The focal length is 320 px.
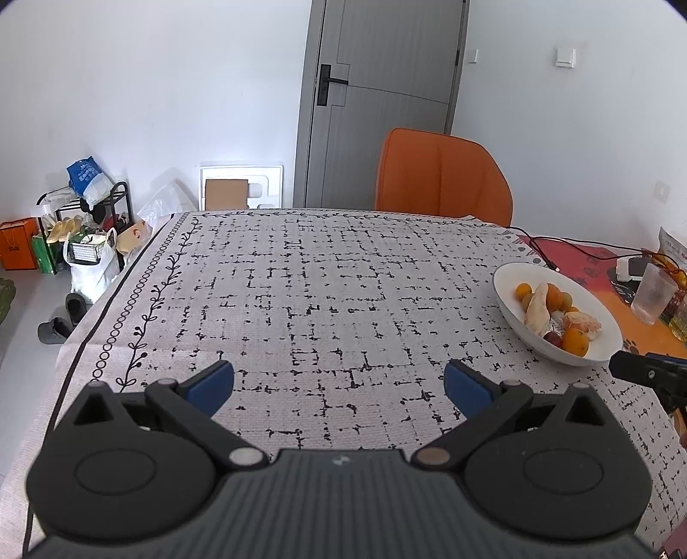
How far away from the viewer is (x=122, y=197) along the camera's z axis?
147.7 cm

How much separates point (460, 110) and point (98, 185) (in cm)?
205.7

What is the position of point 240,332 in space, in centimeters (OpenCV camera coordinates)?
(-9.6, 4.3, 29.5)

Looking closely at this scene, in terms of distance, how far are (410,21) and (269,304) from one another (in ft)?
5.89

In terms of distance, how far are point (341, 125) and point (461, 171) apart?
93.8 cm

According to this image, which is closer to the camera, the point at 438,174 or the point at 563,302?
the point at 563,302

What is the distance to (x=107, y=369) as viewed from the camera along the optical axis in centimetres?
22.5

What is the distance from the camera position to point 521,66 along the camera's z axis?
0.99 metres

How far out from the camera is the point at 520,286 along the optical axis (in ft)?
1.27

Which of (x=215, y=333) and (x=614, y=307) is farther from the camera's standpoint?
(x=614, y=307)

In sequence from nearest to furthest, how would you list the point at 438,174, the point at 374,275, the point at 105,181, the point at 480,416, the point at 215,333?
the point at 480,416 → the point at 215,333 → the point at 374,275 → the point at 438,174 → the point at 105,181

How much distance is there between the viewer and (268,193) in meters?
1.69

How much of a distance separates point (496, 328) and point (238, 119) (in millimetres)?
1623

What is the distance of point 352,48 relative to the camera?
1329 mm

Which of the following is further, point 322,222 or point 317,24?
point 317,24

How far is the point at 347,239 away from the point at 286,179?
135.4cm

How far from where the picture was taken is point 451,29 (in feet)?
4.29

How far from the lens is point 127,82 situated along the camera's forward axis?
1.18m

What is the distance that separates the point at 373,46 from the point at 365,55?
7.2 centimetres

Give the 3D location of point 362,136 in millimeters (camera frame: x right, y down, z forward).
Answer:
(119, -825, 1619)

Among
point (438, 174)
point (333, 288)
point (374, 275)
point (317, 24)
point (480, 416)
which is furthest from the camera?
point (317, 24)

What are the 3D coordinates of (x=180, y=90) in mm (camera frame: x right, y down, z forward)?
(-845, -1037, 1293)

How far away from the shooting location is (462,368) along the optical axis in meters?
0.12
